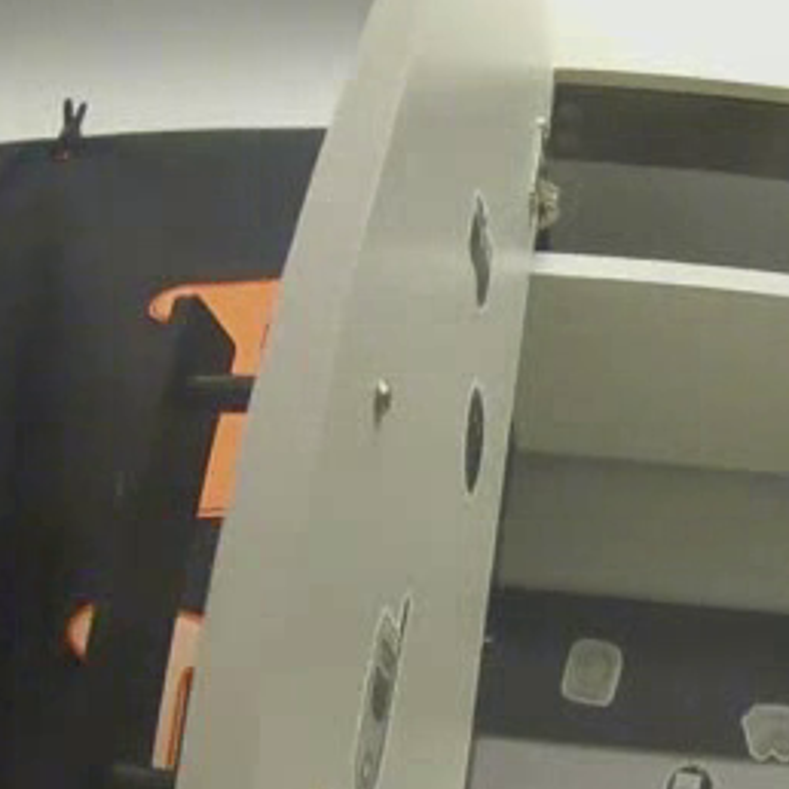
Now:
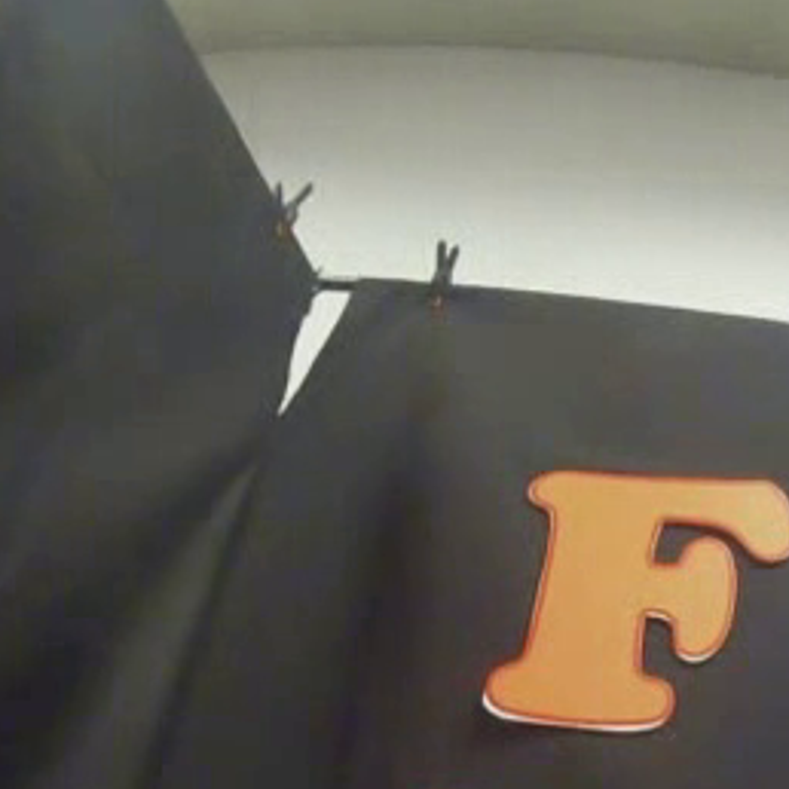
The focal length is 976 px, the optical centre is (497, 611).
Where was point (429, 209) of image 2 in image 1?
[63, 73]
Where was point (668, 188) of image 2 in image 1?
[311, 28]
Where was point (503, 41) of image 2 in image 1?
out of view
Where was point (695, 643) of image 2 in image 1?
hidden
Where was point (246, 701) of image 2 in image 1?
out of view
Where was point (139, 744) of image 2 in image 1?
out of view
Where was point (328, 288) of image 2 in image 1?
out of view
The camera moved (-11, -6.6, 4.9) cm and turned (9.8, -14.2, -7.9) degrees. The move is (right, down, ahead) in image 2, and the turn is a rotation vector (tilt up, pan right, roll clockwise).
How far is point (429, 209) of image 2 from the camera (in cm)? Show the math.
In image 1: (63, 73)
Lens distortion: too large to triangulate
Depth ≈ 171.1 cm
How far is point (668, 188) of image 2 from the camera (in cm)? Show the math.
In image 1: (311, 28)
Lens distortion: too large to triangulate
Depth ≈ 160.9 cm
